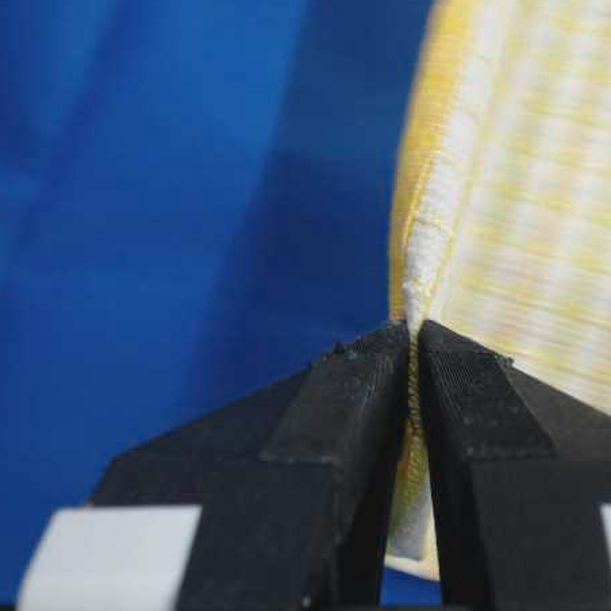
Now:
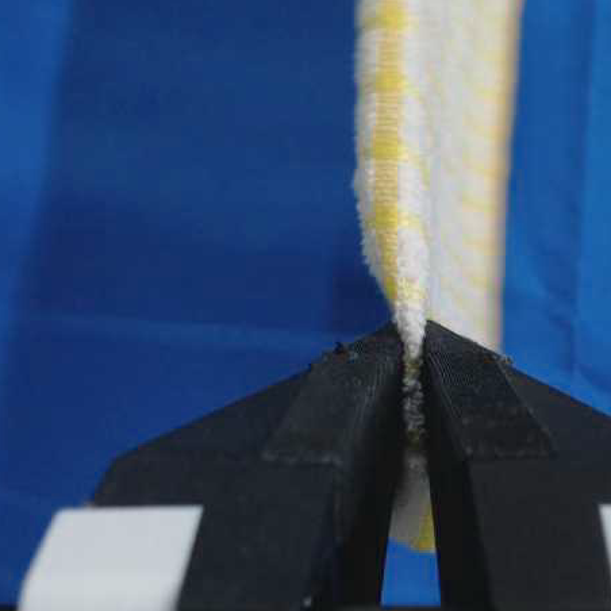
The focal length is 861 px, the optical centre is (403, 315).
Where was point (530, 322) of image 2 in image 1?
out of view
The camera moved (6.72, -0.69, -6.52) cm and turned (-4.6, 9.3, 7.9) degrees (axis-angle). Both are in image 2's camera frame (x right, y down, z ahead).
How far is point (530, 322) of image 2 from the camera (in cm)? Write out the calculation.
Same point in image 1: out of view, so can't triangulate
Depth ≈ 29.1 cm
